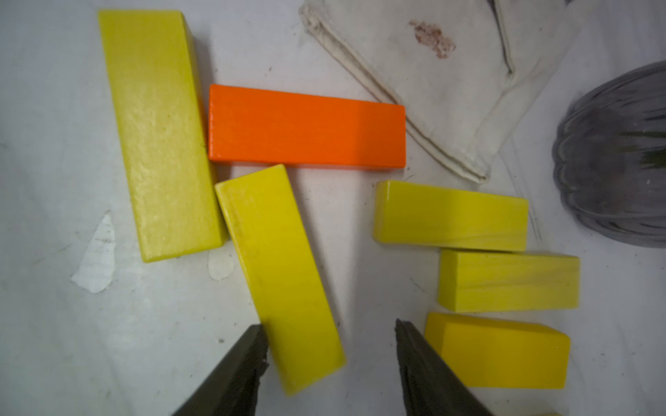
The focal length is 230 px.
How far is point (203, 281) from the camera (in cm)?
10.7
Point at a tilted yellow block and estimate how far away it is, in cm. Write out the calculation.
Pixel: (277, 273)
Opposite edges: (248, 174), (317, 380)
Span in pixels = √((317 - 248)² + (380 - 174)²) = 217 px
Physical span ≈ 8.7 cm
Distance from the camera = focal length × physical span / span in pixels = 230 × 8.7 / 217 = 9.2 cm
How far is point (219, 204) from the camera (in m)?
0.10
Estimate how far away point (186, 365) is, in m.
0.10
